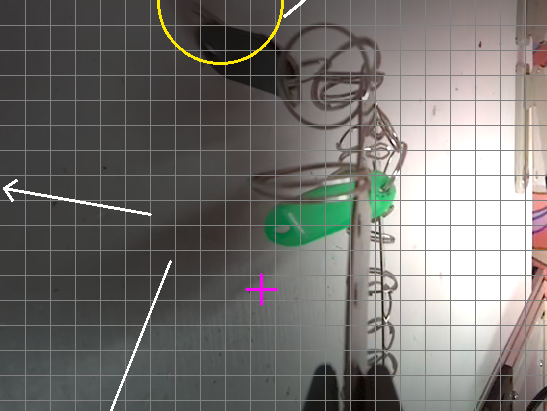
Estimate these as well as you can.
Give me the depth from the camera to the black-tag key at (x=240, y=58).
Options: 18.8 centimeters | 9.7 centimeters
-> 18.8 centimeters
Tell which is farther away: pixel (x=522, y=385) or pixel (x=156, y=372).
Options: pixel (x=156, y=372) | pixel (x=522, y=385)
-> pixel (x=522, y=385)
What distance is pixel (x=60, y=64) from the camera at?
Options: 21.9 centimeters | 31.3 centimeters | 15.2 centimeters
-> 15.2 centimeters
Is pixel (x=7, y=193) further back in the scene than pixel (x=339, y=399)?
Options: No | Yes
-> Yes
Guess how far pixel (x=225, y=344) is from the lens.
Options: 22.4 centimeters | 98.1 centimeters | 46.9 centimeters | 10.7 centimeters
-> 22.4 centimeters
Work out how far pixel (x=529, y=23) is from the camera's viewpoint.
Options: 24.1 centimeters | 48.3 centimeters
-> 48.3 centimeters
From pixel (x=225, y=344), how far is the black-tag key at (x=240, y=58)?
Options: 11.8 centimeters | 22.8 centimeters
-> 11.8 centimeters
